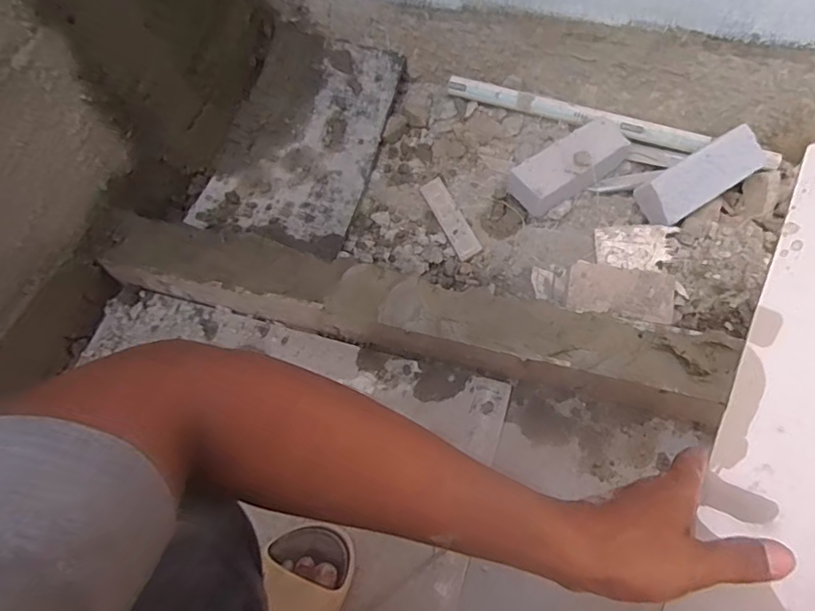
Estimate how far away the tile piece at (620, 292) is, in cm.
74.8
